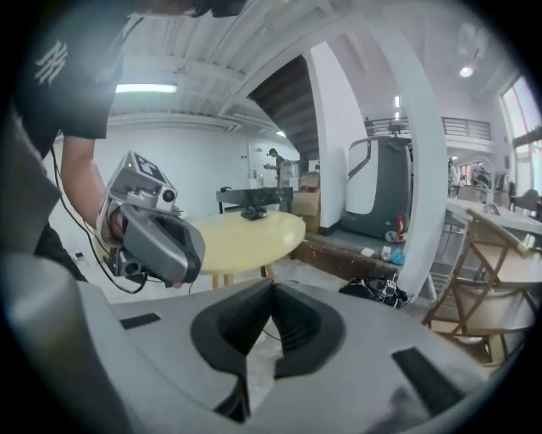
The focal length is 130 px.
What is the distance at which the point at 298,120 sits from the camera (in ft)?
7.466

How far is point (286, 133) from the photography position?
8.853ft

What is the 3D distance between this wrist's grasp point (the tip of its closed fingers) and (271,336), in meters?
0.845

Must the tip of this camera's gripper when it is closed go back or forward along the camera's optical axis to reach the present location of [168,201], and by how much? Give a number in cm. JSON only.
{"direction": "forward", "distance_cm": 4.6}

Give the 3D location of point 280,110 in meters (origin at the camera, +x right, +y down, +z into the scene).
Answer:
(0.227, -2.149, 2.178)

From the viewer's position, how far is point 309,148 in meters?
2.901

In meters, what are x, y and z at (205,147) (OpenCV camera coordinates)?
(-1.606, -1.744, 2.842)

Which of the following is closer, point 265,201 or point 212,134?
point 265,201

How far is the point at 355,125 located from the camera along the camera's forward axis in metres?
1.931

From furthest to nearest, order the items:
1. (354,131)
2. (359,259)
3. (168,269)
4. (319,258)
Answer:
(354,131) > (319,258) > (359,259) > (168,269)

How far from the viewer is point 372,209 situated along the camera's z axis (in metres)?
1.112

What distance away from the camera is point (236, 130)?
328.2cm

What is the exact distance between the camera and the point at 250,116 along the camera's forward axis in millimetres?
2775

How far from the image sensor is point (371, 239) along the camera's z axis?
1.123 m

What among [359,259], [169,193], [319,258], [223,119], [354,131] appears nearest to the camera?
[169,193]

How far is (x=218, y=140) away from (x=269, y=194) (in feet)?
9.712

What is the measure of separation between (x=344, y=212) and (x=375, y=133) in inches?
242.29

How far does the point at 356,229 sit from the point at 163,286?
213.9cm

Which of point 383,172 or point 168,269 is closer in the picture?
point 168,269

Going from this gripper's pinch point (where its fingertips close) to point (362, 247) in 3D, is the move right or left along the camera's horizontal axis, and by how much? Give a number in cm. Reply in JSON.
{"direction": "right", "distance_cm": 86.1}

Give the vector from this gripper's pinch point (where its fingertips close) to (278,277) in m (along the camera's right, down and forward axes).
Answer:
(0.093, 0.542, 1.111)

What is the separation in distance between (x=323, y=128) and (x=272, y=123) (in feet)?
8.722

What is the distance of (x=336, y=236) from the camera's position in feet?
4.305

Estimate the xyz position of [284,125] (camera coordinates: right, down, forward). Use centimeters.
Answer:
(33.9, -202.0, 248.3)

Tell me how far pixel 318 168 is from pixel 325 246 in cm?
130.3

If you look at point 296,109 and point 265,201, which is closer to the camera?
point 265,201

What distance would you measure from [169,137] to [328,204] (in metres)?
3.479
